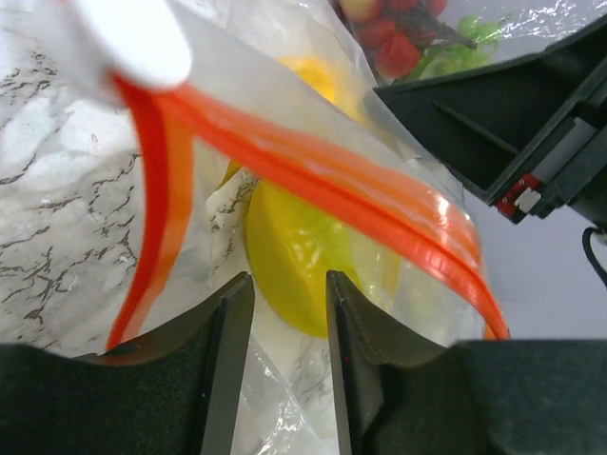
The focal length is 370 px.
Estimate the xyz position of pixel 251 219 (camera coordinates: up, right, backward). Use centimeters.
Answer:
(0.4, -2.7, -19.7)

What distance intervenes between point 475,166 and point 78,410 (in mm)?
178

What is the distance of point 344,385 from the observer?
9.3cm

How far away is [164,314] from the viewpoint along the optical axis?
0.534 ft

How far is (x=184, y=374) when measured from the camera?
6.6 centimetres

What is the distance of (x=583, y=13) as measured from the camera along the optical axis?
12.13 inches

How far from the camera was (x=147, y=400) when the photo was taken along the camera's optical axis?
0.052m

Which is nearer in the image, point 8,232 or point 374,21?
point 8,232

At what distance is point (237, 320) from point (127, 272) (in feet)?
0.220

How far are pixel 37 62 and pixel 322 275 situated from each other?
0.496 feet

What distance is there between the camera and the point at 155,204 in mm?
166

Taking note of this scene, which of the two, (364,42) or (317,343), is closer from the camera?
(317,343)

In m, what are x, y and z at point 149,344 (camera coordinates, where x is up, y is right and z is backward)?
(-0.024, -0.032, -0.077)

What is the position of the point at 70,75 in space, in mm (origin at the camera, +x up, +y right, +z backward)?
(62, -96, -153)

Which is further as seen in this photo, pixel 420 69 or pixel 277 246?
pixel 420 69

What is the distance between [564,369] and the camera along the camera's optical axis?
0.103 ft

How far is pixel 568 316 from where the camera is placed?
0.517 meters

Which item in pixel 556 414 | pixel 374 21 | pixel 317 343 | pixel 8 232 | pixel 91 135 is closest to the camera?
pixel 556 414

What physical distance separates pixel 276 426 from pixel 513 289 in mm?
471

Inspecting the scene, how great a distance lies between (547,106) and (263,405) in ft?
0.651

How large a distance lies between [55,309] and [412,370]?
0.137 meters

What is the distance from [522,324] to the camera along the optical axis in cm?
56.0

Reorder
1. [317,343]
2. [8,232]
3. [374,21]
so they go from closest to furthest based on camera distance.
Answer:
[8,232] < [317,343] < [374,21]
